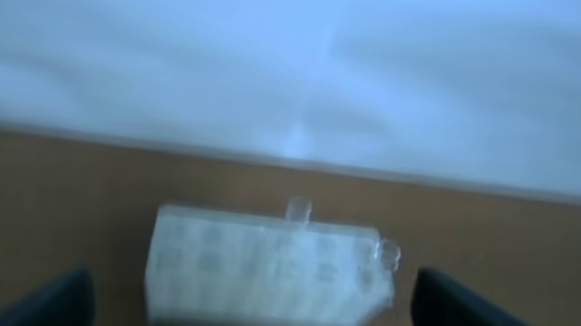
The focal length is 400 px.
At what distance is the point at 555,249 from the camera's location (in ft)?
1.63

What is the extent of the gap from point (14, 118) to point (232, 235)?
0.31 m

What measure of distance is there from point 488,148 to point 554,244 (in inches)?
5.33

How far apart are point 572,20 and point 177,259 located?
378mm

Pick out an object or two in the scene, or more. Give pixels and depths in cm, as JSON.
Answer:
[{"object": "rack", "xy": [259, 283], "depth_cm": 30.3}]

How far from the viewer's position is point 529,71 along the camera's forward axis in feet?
1.31

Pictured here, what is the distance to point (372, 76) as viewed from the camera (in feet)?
1.31

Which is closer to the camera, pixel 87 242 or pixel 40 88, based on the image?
pixel 87 242

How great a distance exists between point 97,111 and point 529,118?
1.529ft

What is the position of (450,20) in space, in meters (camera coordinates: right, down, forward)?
(0.137, -0.123, 0.354)

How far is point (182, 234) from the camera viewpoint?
298mm

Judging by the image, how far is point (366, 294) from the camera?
32.5 centimetres

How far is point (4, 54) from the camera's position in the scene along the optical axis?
0.35 m

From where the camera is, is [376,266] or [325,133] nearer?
[376,266]

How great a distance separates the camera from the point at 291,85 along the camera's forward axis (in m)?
0.41

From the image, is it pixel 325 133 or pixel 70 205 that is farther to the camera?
pixel 325 133

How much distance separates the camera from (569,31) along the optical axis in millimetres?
365

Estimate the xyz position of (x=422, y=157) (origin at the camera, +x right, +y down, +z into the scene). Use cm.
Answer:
(15.5, -0.7, 49.6)
